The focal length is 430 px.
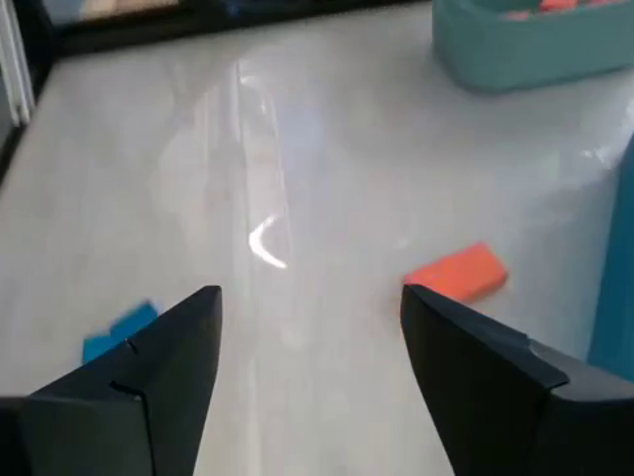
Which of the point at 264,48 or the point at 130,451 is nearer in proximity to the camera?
the point at 130,451

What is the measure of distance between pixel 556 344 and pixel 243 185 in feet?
0.806

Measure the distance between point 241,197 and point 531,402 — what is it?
305 millimetres

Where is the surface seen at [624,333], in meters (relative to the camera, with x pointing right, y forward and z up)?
(0.145, 0.215, -0.045)

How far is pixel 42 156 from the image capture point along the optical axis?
15.75 inches

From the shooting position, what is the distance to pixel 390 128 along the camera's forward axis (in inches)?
15.14

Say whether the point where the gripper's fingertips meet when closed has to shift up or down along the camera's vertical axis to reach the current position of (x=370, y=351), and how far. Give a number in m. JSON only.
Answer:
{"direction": "down", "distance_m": 0.051}

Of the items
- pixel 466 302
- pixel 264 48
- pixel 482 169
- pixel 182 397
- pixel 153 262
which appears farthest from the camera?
pixel 264 48

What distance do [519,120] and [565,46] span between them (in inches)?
2.55

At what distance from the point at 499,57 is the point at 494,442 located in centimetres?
36.3

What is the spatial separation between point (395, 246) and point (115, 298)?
0.670 feet

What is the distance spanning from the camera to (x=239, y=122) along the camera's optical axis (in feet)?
1.333

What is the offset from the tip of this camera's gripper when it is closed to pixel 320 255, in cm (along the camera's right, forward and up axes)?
(0.0, 20.1, 0.5)

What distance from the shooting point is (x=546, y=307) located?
0.278 m

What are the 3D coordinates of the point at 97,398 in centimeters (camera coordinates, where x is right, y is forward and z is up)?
(-2.9, 5.4, -2.1)

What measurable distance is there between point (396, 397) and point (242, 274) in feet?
0.429

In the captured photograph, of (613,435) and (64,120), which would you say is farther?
(64,120)

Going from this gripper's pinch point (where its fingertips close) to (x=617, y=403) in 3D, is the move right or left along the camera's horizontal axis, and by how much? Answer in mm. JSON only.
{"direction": "right", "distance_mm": 34}

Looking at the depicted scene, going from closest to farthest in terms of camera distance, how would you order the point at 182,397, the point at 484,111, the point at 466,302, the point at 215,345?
the point at 182,397, the point at 215,345, the point at 466,302, the point at 484,111

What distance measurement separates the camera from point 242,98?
0.427 m

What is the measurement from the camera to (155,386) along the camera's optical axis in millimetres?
61

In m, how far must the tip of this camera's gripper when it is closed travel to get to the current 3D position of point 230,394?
0.173

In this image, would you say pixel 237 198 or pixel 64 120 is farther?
pixel 64 120

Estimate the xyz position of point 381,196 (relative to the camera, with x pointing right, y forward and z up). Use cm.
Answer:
(4.9, 34.0, 3.2)

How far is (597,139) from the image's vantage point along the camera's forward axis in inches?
14.12

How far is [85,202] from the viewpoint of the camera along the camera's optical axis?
358mm

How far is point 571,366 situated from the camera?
0.070 m
